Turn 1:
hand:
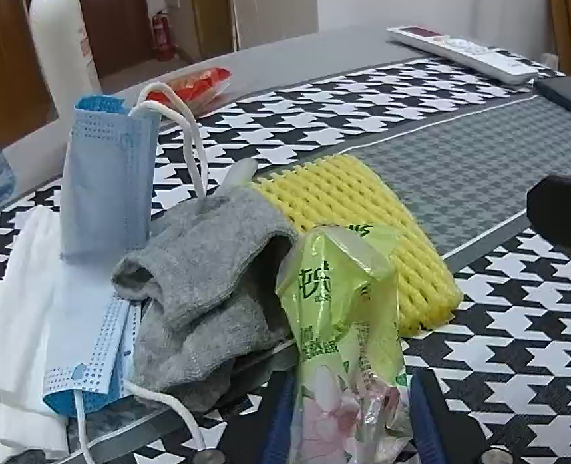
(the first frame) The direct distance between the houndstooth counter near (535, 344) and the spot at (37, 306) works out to 21.5 cm.
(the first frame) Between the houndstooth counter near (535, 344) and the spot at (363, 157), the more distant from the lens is the spot at (363, 157).
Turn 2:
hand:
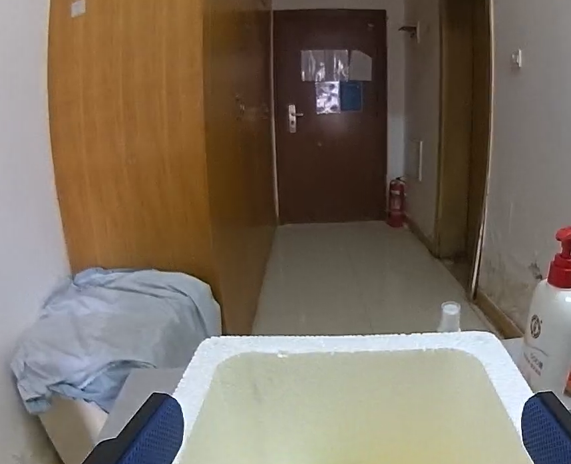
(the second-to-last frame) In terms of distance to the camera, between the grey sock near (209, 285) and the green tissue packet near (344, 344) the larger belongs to the grey sock.
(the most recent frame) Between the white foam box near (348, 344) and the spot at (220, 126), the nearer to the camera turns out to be the white foam box near (348, 344).
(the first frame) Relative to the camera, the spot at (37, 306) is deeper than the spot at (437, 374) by 2.8 cm.
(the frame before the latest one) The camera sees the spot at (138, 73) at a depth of 309.6 cm.
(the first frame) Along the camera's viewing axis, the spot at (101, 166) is 15.6 cm out.
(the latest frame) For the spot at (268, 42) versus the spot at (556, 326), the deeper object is the spot at (268, 42).
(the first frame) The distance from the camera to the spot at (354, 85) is 34.3 cm.
